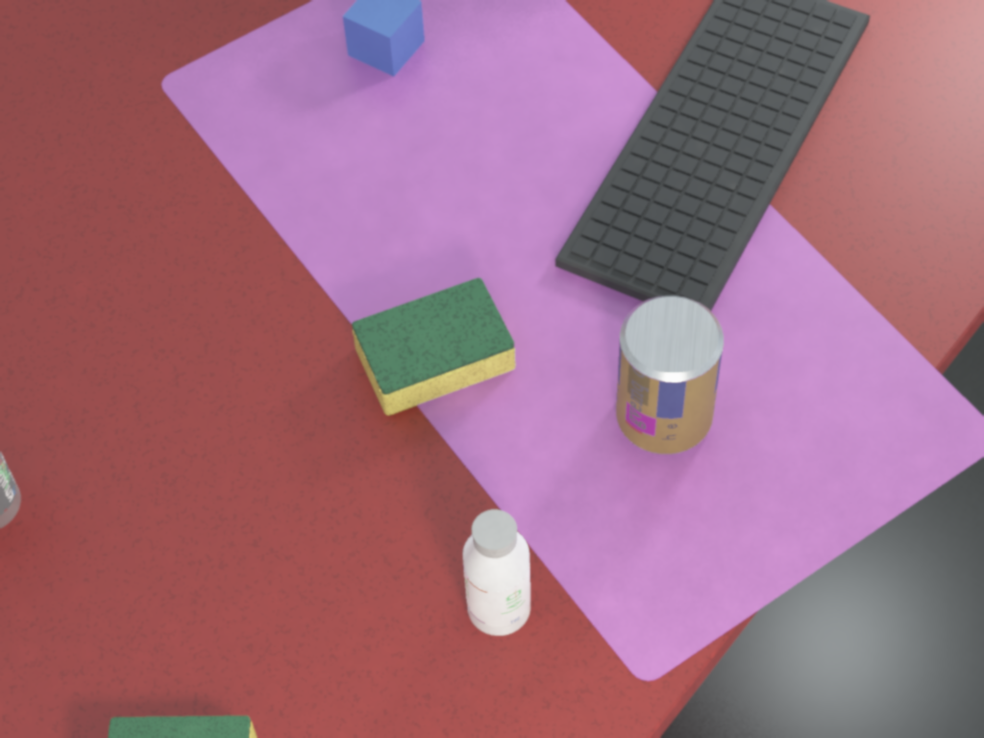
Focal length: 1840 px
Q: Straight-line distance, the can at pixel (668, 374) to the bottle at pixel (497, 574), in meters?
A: roughly 0.19 m
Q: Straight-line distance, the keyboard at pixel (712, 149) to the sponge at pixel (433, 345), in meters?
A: roughly 0.30 m
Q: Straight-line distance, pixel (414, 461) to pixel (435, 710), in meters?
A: roughly 0.20 m
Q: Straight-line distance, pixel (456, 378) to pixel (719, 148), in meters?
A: roughly 0.31 m
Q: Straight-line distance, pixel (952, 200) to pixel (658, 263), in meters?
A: roughly 0.26 m
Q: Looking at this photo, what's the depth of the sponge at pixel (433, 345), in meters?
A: roughly 1.40 m
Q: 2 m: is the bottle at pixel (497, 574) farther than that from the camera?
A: no
